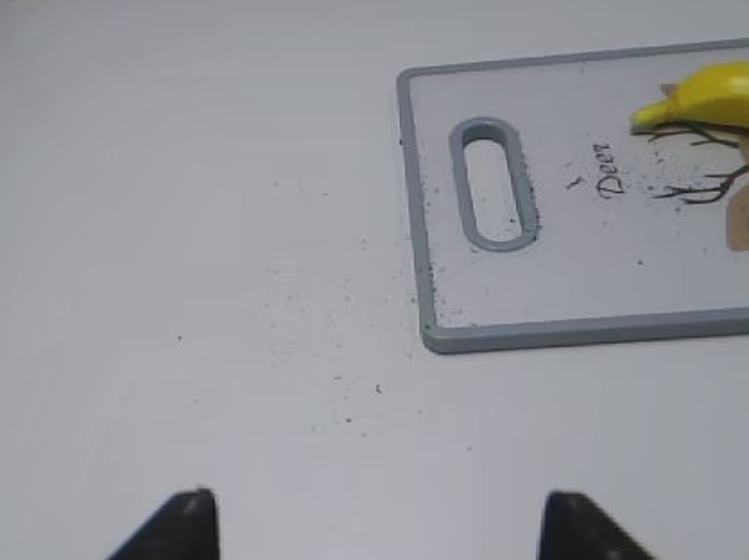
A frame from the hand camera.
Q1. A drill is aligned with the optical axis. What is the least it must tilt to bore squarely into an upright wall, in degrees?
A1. About 47°.

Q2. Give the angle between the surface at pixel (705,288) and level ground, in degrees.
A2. About 1°.

